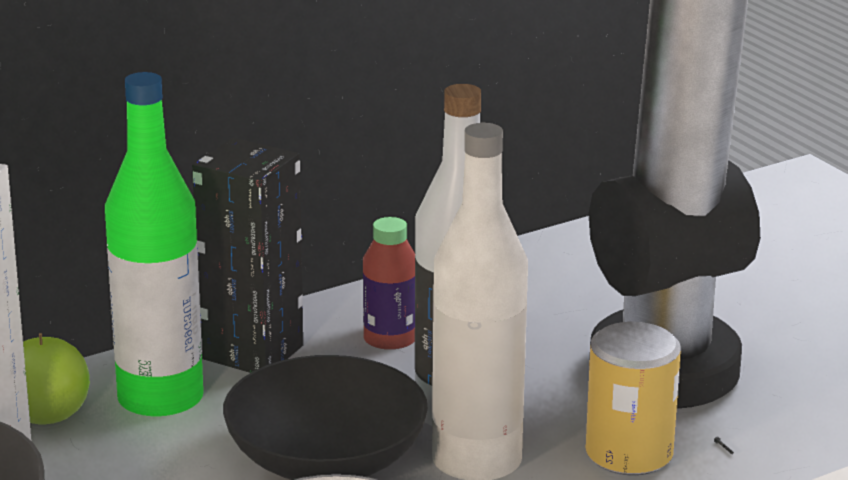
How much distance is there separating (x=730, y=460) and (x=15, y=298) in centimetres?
60.9

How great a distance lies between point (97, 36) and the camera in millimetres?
2178

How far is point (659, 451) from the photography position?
1831mm

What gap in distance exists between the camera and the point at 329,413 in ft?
6.25

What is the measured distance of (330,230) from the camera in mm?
2428

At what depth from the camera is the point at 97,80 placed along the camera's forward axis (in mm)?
2197

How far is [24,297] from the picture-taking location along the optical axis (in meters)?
2.25

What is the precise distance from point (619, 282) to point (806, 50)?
2684 millimetres

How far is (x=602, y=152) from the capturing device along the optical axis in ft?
8.53

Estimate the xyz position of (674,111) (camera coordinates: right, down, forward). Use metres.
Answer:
(0.207, -0.106, 1.827)

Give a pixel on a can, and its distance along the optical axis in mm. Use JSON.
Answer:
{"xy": [632, 398], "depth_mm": 1801}

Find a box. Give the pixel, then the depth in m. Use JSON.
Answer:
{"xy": [249, 254], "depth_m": 1.928}

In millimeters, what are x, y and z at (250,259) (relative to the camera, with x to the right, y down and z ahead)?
(-152, 17, 1930)

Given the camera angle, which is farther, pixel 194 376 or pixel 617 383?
pixel 194 376

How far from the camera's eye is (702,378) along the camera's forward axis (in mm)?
1922

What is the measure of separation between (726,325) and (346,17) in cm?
57.7

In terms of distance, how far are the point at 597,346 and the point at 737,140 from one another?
2.34 metres

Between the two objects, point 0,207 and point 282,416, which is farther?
point 282,416

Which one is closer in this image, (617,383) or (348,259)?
(617,383)
